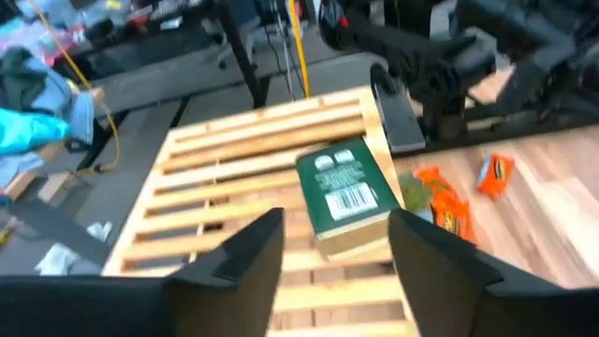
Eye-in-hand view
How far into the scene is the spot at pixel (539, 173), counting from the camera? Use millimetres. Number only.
389
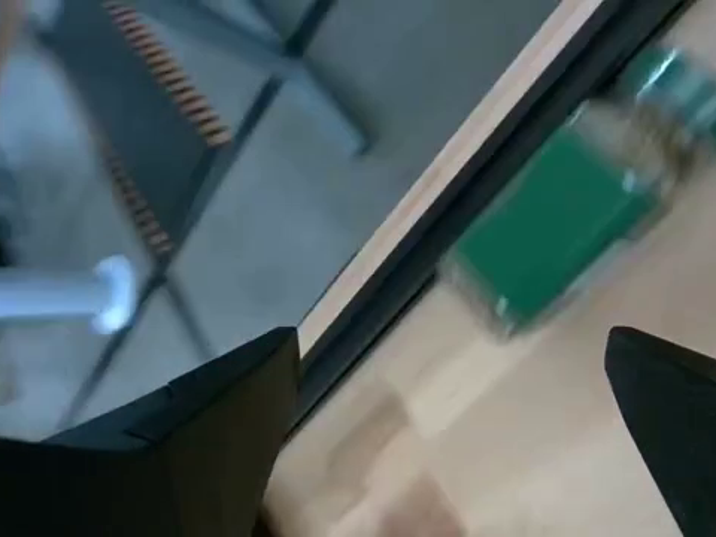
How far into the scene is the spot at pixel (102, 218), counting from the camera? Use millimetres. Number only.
1989
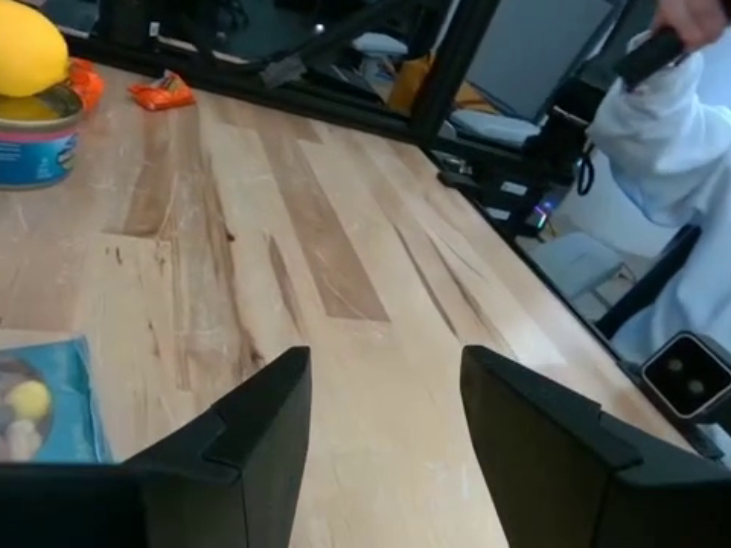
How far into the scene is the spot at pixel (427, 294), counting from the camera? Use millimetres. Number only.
355
